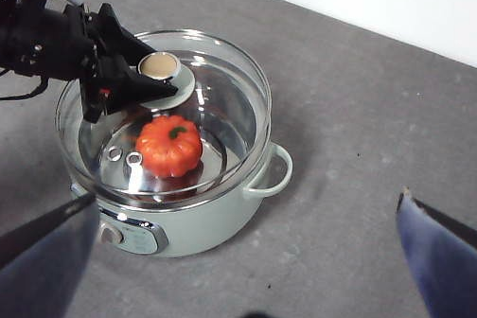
Does the pumpkin at (168, 144) stretch wider than 1 in? True or false?
True
what is distance of the pumpkin at (168, 144) to the camera
(in inches)
19.9 in
